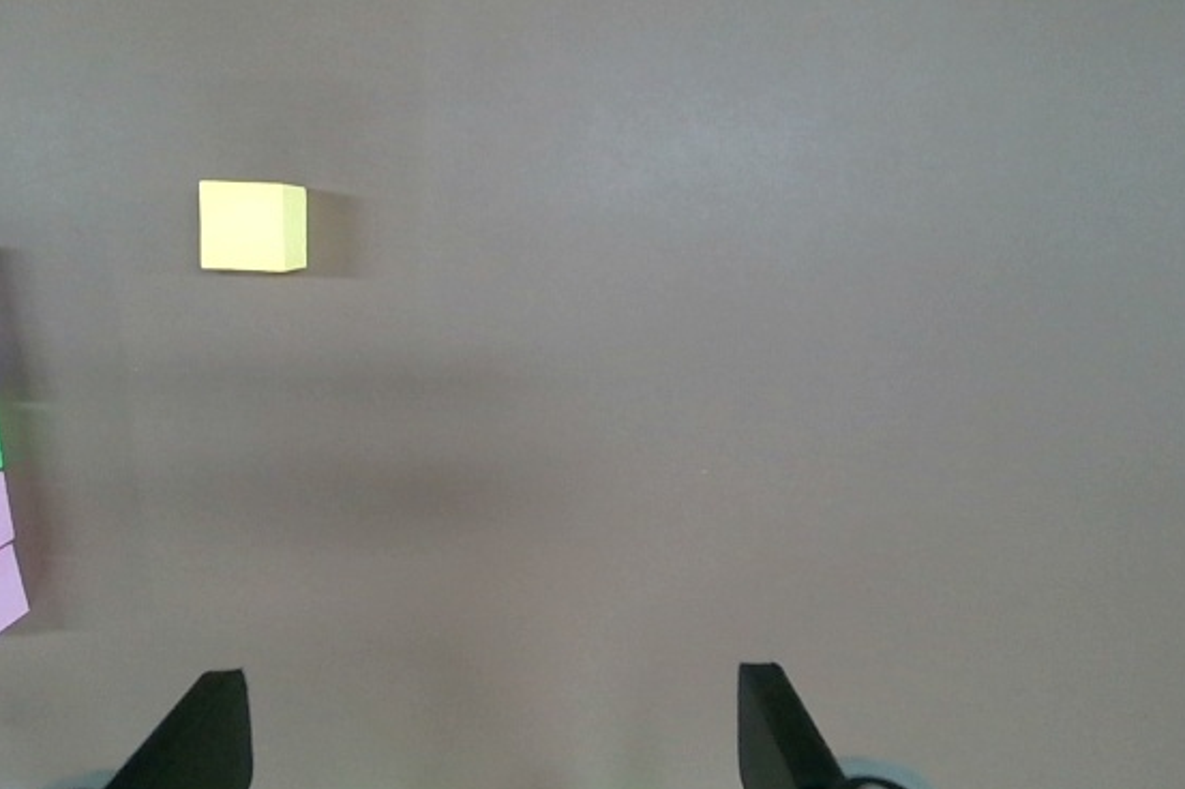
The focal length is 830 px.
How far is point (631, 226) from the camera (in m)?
0.650
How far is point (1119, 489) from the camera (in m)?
0.687
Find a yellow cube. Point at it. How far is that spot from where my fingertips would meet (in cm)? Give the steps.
Where the fingertips would meet: pixel (494, 680), depth ≈ 16.4 cm
Yellow cube: pixel (251, 219), depth ≈ 59.0 cm
Ahead = object depth - fingertip depth = 59.0 - 16.4 = 42.6 cm
Right of the fingertips ≈ -20.1 cm
Down from the fingertips ≈ -17.3 cm
Total distance = sqrt(ahead^2 + right^2 + down^2) = sqrt(42.6^2 + (-20.1)^2 + (-17.3)^2) = 50.2 cm
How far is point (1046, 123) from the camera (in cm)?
63.6
